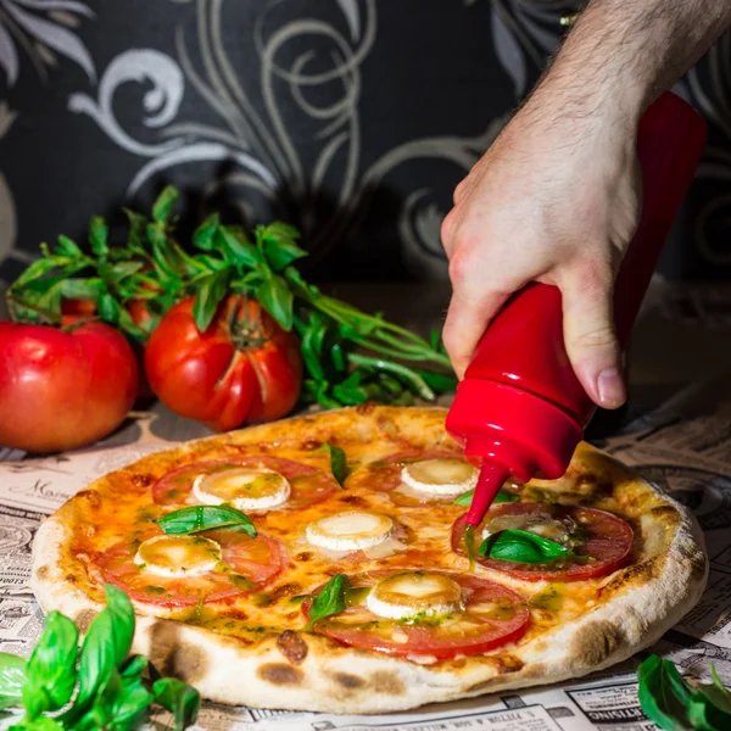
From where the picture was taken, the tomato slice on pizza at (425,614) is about 69 cm away.
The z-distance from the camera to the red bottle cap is 68 cm.
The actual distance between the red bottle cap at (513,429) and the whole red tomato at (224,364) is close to 34 cm.
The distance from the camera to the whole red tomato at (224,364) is 98 cm.
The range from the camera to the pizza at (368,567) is 75 cm.
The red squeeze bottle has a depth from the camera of 69 cm.
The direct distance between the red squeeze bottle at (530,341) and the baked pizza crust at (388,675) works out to 15 cm.
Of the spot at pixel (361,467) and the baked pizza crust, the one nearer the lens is the baked pizza crust.
